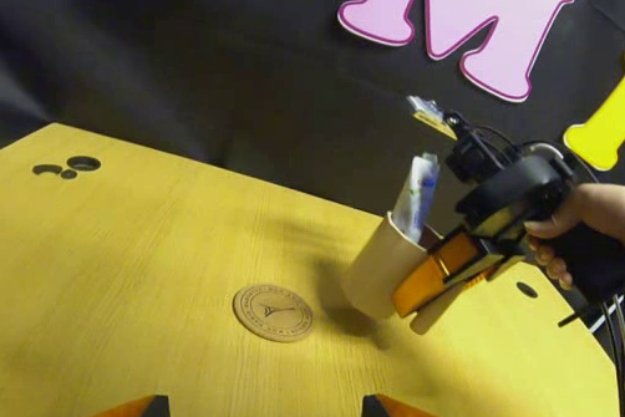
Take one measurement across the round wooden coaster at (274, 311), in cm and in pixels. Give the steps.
Physical size ≈ 9.0 cm
Edges: (232, 302), (313, 323)
Size in pixels = √((313 - 232)² + (323 - 302)²) = 84 px
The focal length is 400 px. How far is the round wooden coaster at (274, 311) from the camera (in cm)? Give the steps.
Distance from the camera = focal length · physical size / size in pixels = 400 · 9.0 / 84 = 42.9 cm
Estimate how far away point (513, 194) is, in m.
0.254
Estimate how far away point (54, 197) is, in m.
0.462
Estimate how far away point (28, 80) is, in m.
0.529
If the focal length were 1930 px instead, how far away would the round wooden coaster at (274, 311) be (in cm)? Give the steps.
Distance from the camera = focal length · physical size / size in pixels = 1930 · 9.0 / 84 = 206.8 cm
